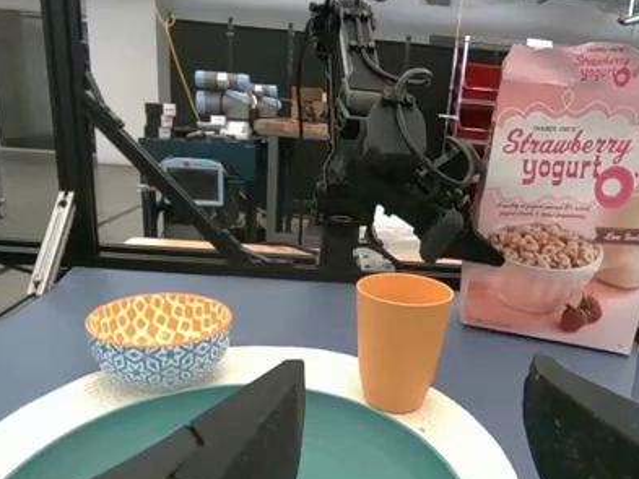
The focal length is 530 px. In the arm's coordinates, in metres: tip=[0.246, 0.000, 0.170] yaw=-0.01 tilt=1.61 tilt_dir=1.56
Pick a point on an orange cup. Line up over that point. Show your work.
Orange cup: at (384, 349)
Spot straight below the gripper: below the image
Error right in the image ≈ 0.014 m
Error up in the image ≈ 0.273 m
Image right, in the arm's axes = (cos(yaw), sin(yaw)) = (cos(-0.01), sin(-0.01)) = (1.000, -0.010)
Image up, in the arm's axes = (-sin(yaw), cos(yaw)) = (0.010, 1.000)
Move = error right × image right + error up × image up = 0.014 × (1.000, -0.010) + 0.273 × (0.010, 1.000) = (0.017, 0.273) m
Goal = tip + move = (0.246, 0.000) + (0.017, 0.273) = (0.263, 0.273) m
Distance to move = √(0.017² + 0.273²) = 0.274 m
Lined up before moving (within 0.02 m)? 0.274 ≥ 0.02, so no
